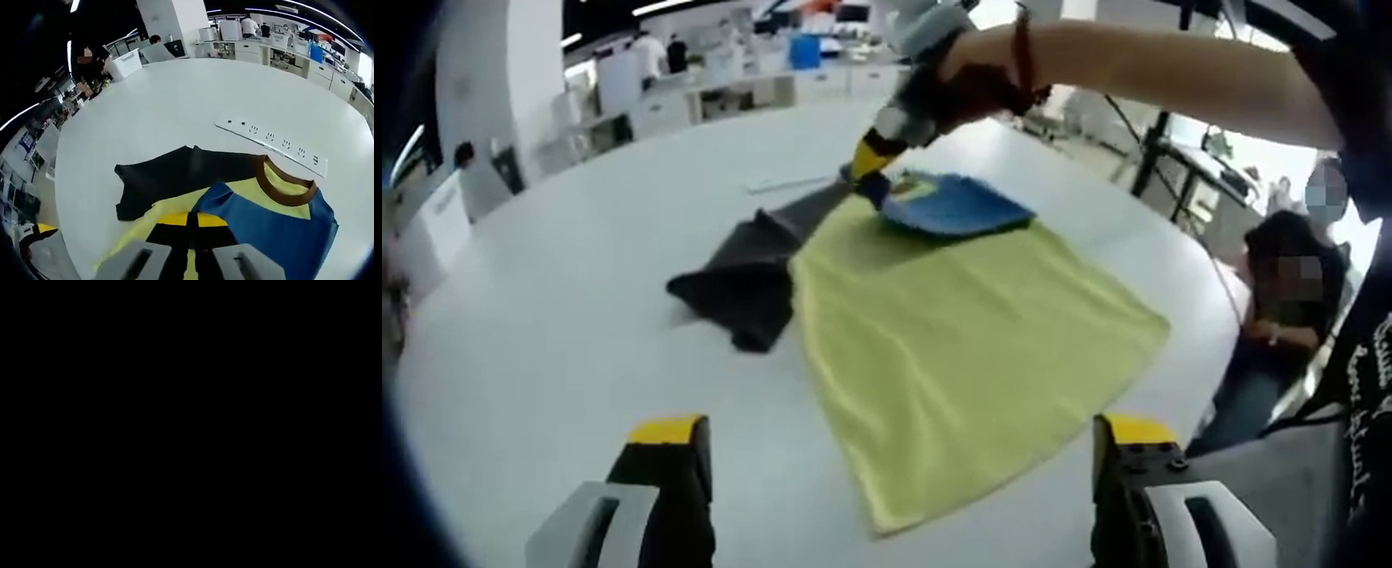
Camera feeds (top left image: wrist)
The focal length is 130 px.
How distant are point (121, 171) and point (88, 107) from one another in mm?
912

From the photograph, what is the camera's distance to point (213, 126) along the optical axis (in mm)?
308

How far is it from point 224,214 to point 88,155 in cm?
46.6

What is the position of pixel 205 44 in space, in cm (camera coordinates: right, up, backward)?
(35.2, 192.5, -205.3)

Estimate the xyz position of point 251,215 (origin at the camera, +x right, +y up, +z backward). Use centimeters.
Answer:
(9.3, -10.9, -14.7)

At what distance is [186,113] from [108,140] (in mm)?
279

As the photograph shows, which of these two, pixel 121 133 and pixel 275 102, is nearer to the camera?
pixel 275 102

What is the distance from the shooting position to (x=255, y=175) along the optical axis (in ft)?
0.652

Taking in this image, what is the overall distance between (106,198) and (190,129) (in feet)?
0.872

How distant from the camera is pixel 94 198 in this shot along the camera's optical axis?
244 mm

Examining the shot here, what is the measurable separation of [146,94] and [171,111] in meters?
0.239

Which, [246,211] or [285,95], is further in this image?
[285,95]

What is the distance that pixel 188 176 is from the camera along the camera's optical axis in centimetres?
23.0

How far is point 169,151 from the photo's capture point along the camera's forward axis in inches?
11.32

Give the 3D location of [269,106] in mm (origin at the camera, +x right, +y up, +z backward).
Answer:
(239, 104, -318)

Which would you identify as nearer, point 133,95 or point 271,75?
point 271,75

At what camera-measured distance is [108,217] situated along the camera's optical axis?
20.3 centimetres

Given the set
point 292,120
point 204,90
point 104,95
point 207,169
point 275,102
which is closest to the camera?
point 207,169

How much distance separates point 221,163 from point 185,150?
0.269ft

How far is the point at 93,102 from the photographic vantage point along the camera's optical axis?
852mm

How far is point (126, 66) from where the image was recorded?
929 mm

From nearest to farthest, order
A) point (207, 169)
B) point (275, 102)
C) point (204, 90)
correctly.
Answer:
point (207, 169), point (275, 102), point (204, 90)

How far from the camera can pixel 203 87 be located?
46.3cm
